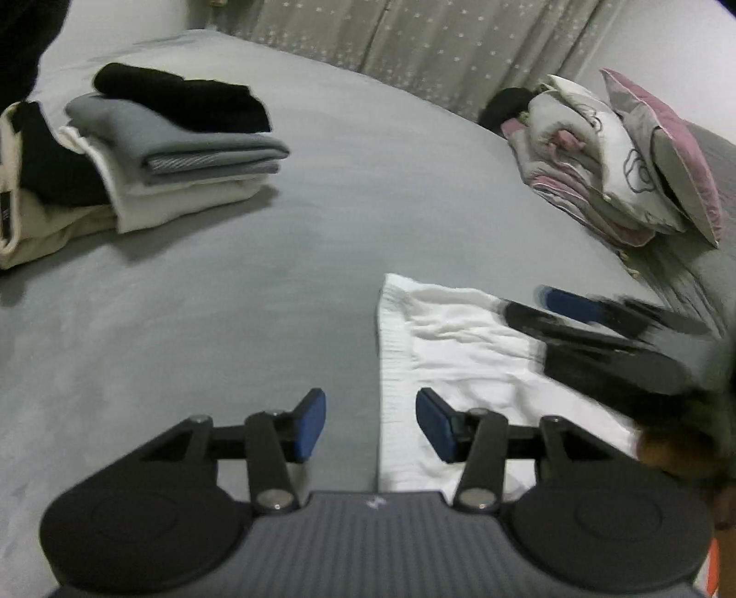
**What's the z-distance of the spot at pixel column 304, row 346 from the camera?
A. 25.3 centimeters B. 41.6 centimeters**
A. 25.3 centimeters

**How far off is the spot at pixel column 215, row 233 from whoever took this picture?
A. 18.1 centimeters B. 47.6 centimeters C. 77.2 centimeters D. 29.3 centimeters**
D. 29.3 centimeters

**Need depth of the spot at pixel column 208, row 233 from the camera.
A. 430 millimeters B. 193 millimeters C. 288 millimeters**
C. 288 millimeters

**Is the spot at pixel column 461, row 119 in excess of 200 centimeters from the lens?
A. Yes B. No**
B. No

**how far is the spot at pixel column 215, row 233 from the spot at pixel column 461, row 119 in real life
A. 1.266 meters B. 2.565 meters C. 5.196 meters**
A. 1.266 meters

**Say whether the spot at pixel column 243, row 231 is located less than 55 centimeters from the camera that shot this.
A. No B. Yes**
B. Yes

